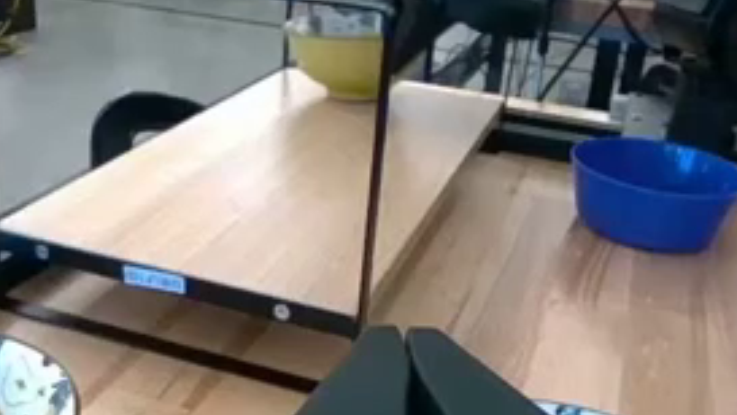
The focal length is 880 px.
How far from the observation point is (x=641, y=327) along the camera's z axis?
0.50 meters

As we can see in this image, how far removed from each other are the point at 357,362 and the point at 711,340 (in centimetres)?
44.4

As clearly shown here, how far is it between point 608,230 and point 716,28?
0.617 feet

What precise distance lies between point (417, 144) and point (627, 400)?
10.13 inches

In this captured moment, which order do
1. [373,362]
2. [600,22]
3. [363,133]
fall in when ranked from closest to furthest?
[373,362], [363,133], [600,22]

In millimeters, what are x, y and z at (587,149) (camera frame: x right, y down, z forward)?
(159, -42, 648)

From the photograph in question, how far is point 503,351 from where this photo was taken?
1.508ft

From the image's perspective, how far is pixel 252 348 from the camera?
43.8 centimetres

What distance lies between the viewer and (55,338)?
42.9 cm

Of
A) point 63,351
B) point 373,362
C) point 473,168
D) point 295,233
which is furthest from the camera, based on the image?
point 473,168

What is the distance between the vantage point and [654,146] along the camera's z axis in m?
0.67

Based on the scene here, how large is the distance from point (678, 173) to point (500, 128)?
165 mm

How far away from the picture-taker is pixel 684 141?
722 mm

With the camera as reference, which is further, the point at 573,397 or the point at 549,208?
the point at 549,208

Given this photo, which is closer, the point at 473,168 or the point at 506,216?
the point at 506,216

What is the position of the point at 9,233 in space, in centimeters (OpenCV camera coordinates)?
(-18.1, 1.3, 43.2)

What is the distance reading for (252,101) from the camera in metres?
0.69

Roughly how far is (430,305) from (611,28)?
1.40 metres

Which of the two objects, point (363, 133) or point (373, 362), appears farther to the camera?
point (363, 133)

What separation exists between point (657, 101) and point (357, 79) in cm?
28.5

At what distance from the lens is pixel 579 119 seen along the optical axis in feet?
2.67

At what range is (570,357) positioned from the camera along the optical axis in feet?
1.51

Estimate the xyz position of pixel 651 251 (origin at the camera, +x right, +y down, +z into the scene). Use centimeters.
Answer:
(18.9, 3.0, 59.3)
